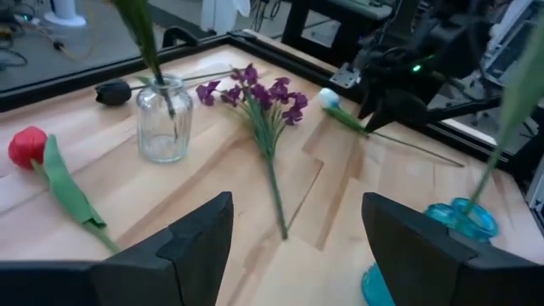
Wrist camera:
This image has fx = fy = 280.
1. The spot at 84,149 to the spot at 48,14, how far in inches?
about 119.0 inches
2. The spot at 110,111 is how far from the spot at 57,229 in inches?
about 7.6 inches
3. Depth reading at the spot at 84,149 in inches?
about 12.5 inches
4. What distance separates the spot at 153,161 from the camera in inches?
about 13.1 inches
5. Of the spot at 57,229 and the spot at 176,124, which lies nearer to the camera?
the spot at 57,229
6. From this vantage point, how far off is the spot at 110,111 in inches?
about 15.0 inches
